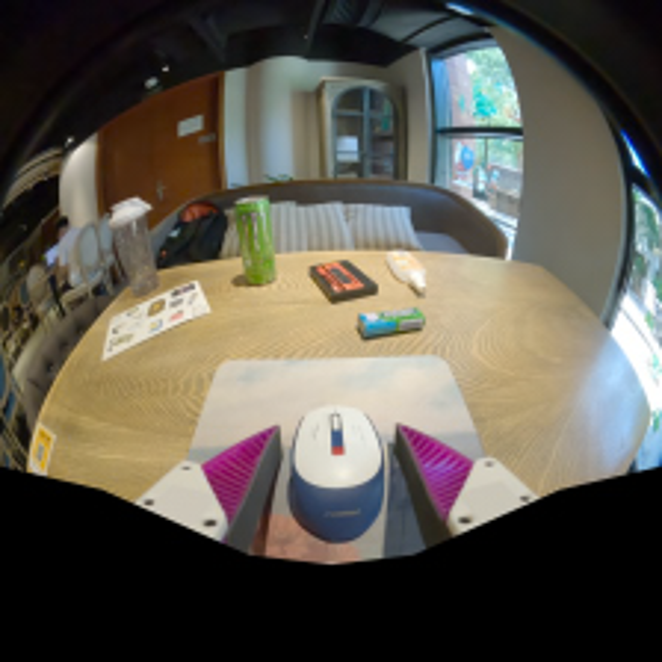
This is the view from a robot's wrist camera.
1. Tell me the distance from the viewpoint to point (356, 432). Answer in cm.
18.2cm.
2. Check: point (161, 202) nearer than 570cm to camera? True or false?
True.
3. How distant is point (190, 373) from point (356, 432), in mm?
211mm.
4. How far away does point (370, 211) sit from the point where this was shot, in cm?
125.8cm.
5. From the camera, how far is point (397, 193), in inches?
52.3in.
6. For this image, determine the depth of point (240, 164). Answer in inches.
90.7in.
